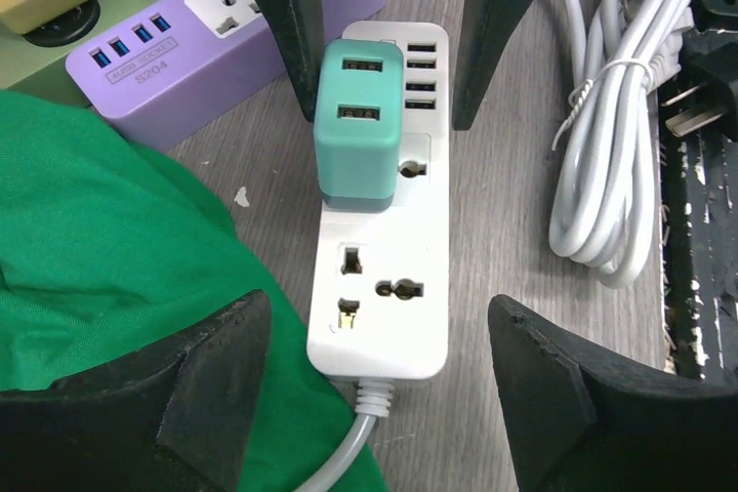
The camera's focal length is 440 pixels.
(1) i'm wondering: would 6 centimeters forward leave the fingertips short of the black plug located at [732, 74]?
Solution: Yes
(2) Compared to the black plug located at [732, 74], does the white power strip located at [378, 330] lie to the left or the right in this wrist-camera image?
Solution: Left
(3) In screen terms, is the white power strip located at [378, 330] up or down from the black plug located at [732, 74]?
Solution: Down
